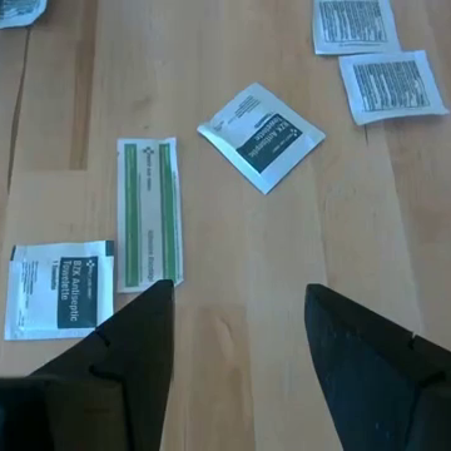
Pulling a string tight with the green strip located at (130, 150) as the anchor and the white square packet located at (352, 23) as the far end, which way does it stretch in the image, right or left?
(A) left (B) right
(B)
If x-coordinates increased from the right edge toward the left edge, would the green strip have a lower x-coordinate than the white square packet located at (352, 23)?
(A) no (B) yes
(A)
